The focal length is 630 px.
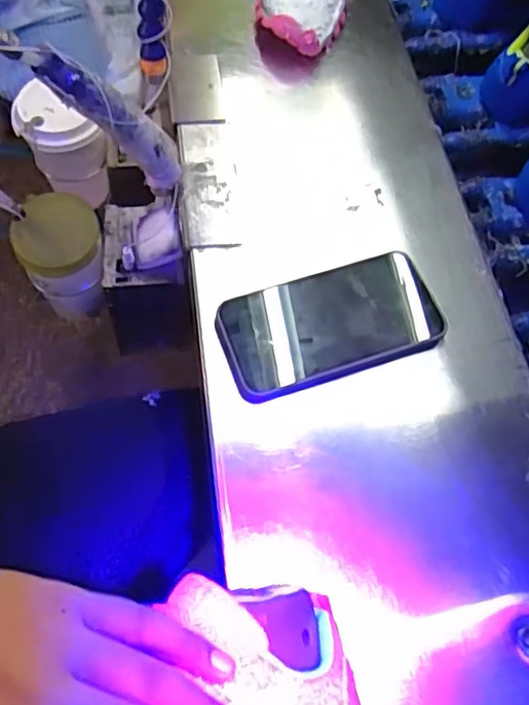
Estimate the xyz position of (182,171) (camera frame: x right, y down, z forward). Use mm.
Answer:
(-71, -158, 522)

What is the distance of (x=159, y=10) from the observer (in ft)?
1.714

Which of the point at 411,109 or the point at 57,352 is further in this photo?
the point at 57,352

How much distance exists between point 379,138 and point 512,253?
0.525 ft

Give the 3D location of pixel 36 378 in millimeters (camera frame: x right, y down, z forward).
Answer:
(-456, 45, 1244)

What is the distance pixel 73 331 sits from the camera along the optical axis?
1229 millimetres

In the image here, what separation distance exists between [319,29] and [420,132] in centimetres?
15.5

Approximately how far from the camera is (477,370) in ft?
1.591

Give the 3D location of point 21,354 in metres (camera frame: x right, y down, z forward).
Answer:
(-0.486, -0.001, 1.234)

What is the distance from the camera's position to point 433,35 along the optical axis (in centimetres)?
69.8

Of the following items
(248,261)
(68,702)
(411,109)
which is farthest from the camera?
(411,109)

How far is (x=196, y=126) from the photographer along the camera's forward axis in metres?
0.552

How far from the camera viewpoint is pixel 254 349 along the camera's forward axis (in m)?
0.460

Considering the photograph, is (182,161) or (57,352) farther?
(57,352)

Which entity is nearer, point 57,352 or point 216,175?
point 216,175

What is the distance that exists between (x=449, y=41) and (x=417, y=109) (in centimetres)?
19.2

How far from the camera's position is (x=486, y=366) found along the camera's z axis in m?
0.488

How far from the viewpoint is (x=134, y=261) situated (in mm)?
541

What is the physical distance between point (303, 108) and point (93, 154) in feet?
0.694

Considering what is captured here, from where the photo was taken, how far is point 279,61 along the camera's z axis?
0.605 metres

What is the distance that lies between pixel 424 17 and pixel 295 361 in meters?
0.500

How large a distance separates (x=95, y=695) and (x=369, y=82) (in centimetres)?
53.9

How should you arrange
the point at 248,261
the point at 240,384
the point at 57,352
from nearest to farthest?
the point at 240,384 → the point at 248,261 → the point at 57,352
